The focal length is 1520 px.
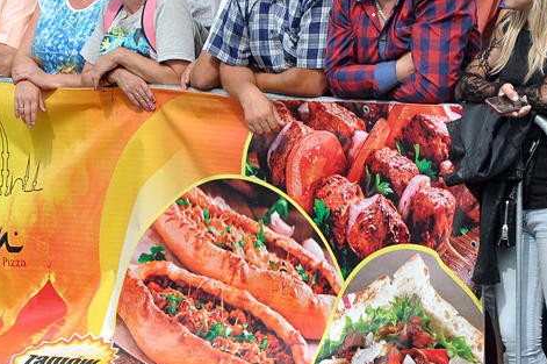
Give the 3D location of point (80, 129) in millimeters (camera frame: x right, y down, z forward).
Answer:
(-841, -228, 6601)

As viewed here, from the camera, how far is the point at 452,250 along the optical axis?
223 inches

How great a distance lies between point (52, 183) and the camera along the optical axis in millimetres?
6680

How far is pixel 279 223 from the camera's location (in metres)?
6.03

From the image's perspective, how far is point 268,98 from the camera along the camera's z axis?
6.05 meters

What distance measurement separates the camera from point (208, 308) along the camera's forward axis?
6252 mm

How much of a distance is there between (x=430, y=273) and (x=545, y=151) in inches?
24.4

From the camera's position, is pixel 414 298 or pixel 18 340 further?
pixel 18 340

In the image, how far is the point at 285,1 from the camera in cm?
610

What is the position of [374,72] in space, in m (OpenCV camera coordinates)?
(0.38, -0.42, 5.81)

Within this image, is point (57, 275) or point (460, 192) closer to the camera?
point (460, 192)

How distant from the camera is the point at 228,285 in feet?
20.3

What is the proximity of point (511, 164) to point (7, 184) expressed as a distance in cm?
243

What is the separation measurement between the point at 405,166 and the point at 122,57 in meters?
1.41

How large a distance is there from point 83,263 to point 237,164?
94 cm

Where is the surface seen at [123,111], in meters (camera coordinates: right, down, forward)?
(-0.64, -0.30, 6.48)

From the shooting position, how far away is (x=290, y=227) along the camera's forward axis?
19.7 feet

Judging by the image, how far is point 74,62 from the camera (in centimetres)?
678

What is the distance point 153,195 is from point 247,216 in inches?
19.1

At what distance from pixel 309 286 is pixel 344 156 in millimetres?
535
